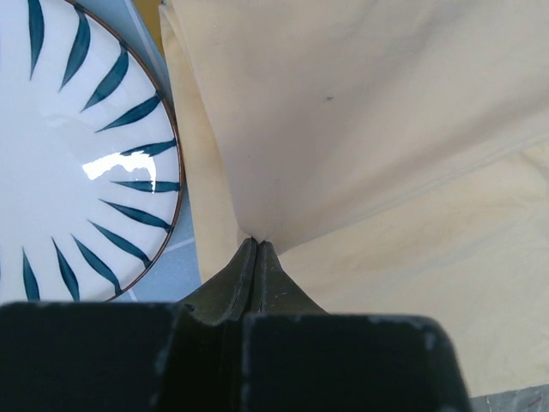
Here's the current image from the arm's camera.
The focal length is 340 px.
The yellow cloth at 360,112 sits 214mm from the camera.
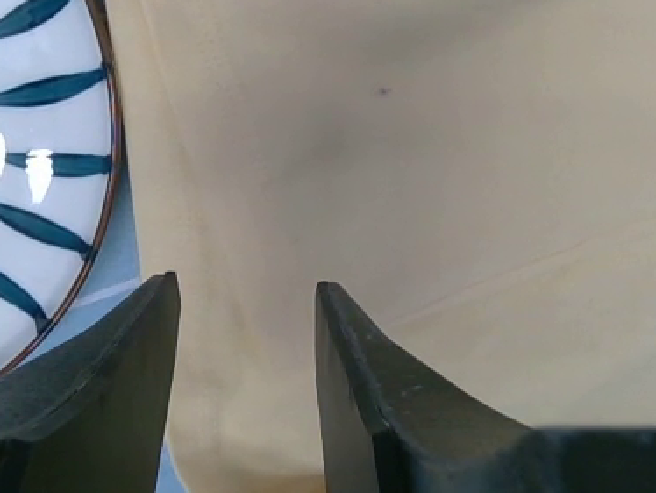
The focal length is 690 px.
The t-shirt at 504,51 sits 213mm from the camera.
